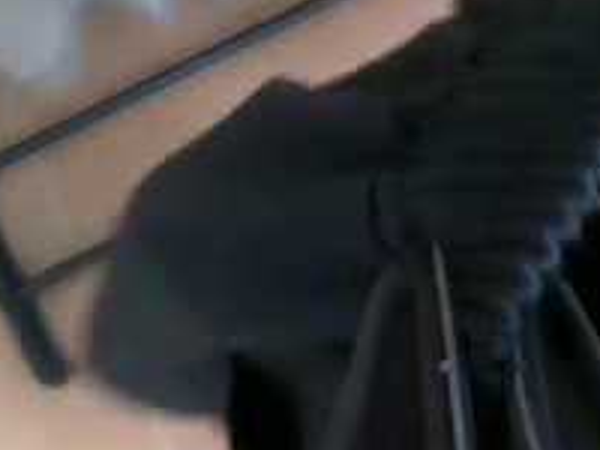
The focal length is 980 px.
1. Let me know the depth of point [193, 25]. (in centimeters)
132.2 cm
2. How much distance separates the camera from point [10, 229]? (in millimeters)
1299 mm
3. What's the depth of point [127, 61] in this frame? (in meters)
1.321 m
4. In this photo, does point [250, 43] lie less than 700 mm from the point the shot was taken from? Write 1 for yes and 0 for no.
0
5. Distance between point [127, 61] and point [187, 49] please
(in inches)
3.1 in
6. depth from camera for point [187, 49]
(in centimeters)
131.7 cm
